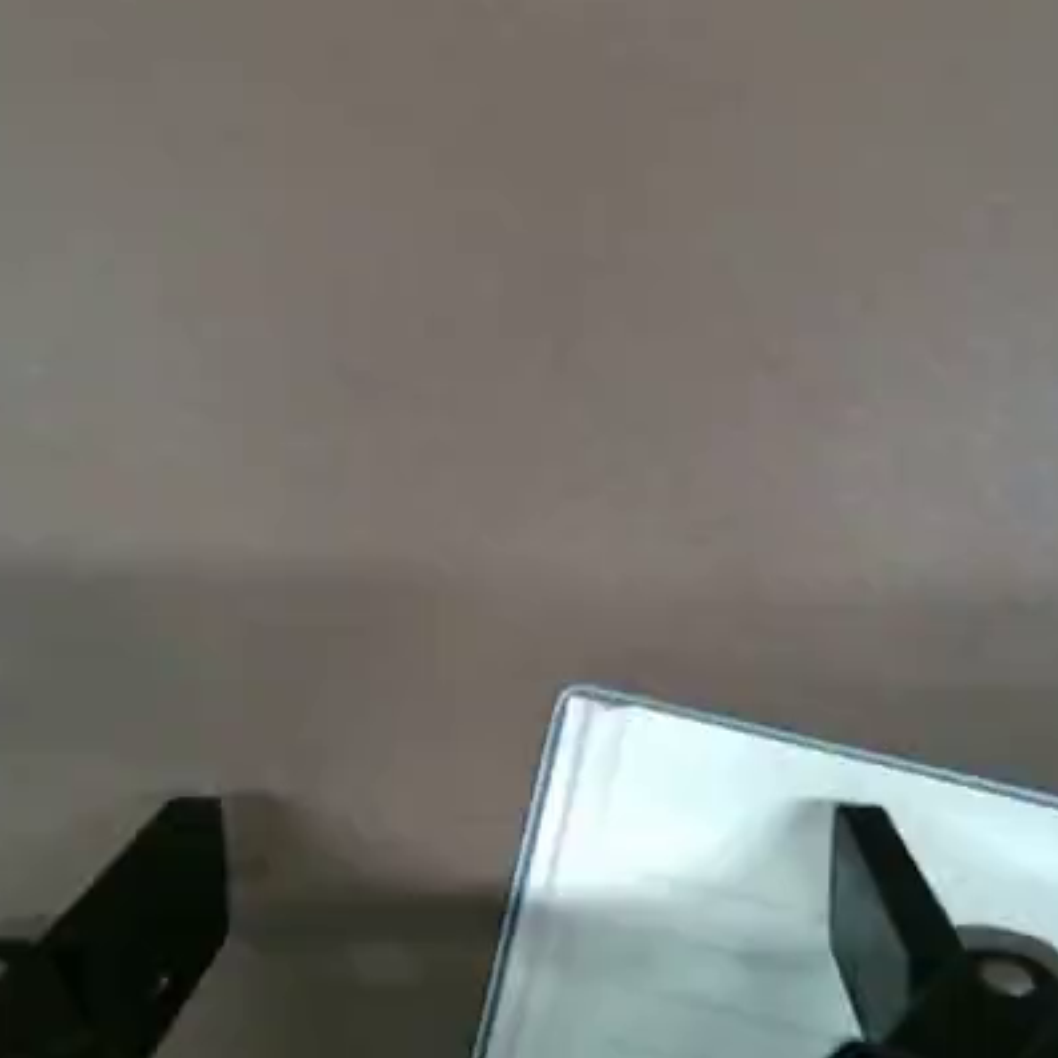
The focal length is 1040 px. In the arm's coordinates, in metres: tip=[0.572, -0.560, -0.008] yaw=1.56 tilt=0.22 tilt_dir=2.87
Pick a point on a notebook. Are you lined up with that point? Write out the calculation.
Notebook: at (664, 974)
Where the gripper would land: (533, 816)
Offset right in the picture: about 0.018 m
Offset up in the picture: about -0.020 m
Picture right, in the arm's axes = (cos(yaw), sin(yaw)) = (cos(1.56), sin(1.56)) = (0.011, 1.000)
Picture up, in the arm's axes = (-sin(yaw), cos(yaw)) = (-1.000, 0.011)
Move = offset right * picture right + offset up * picture up = 0.018 * (0.011, 1.000) + (-0.020) * (-1.000, 0.011) = (0.020, 0.018) m
New position = tip + move = (0.572, -0.560) + (0.020, 0.018) = (0.592, -0.542) m
Distance to move = sqrt(0.020^2 + 0.018^2) = 0.027 m
Lined up (within 0.02 m)? 0.027 >= 0.02, so no
